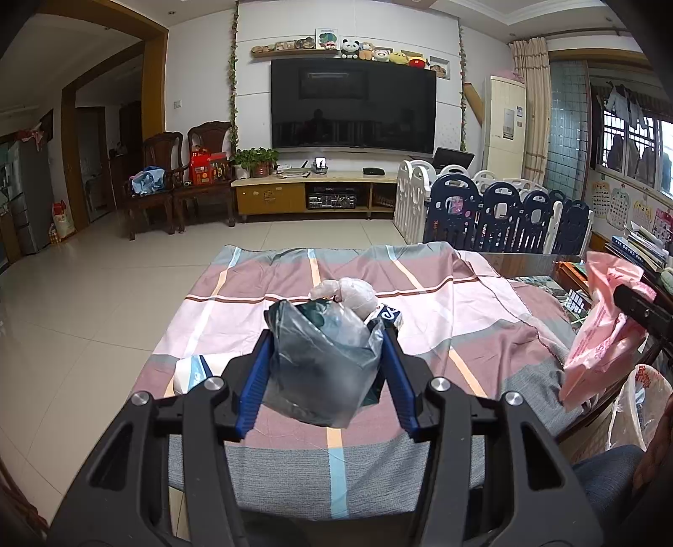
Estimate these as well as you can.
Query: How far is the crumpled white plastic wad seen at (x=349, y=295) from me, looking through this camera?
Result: about 388 mm
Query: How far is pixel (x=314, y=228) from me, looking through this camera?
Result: about 2147 mm
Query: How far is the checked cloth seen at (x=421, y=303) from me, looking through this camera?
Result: about 445 mm
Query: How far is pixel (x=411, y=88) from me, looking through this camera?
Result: about 2034 mm
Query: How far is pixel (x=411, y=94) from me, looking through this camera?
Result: about 2063 mm
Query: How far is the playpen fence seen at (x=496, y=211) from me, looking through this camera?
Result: about 1433 mm
